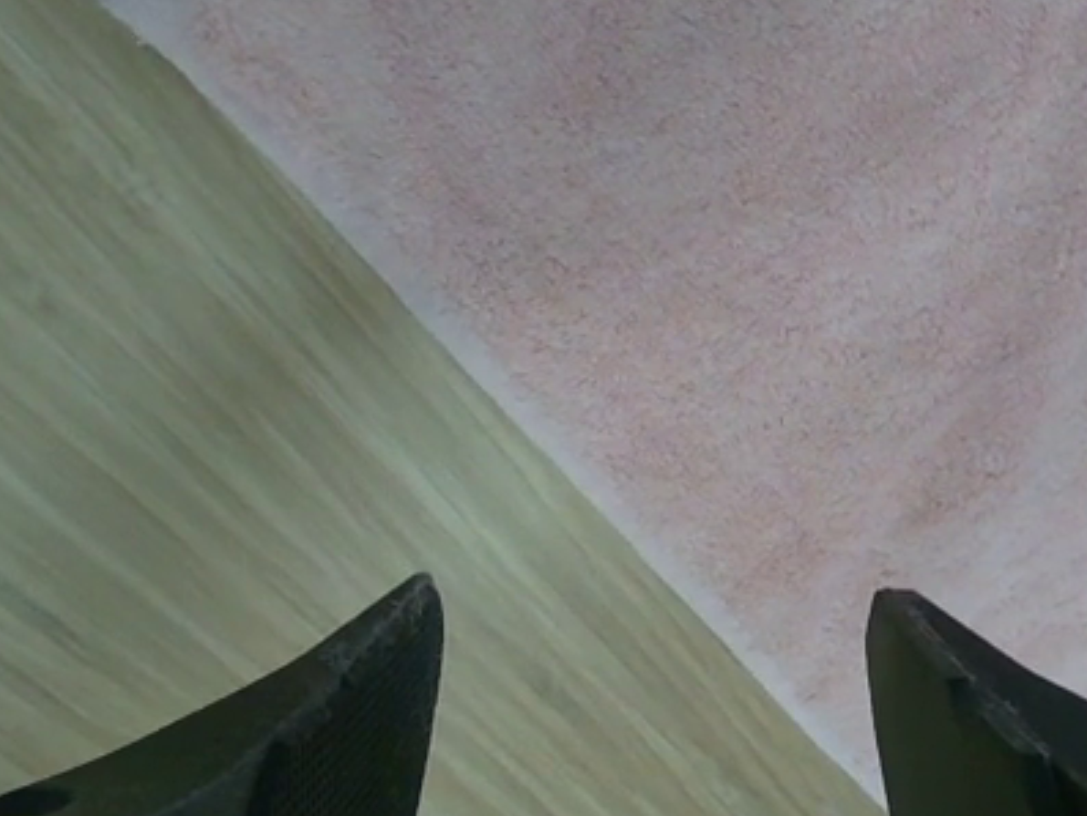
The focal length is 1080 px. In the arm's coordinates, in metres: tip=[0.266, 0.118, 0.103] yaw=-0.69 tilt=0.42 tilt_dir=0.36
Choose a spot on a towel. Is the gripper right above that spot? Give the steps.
Towel: pixel (1017, 214)
Where the gripper would land: (572, 346)
Error right in the image ≈ 0.098 m
Error up in the image ≈ 0.024 m
Image right, in the arm's axes = (cos(yaw), sin(yaw)) = (cos(-0.69), sin(-0.69)) = (0.771, -0.637)
Image up, in the arm's axes = (-sin(yaw), cos(yaw)) = (0.637, 0.771)
Move = error right × image right + error up × image up = 0.098 × (0.771, -0.637) + 0.024 × (0.637, 0.771) = (0.091, -0.044) m
New position = tip + move = (0.266, 0.118) + (0.091, -0.044) = (0.357, 0.074) m
Length of the move = √(0.091² + (-0.044)²) = 0.101 m
Lined up (within 0.02 m)? 0.101 ≥ 0.02, so no
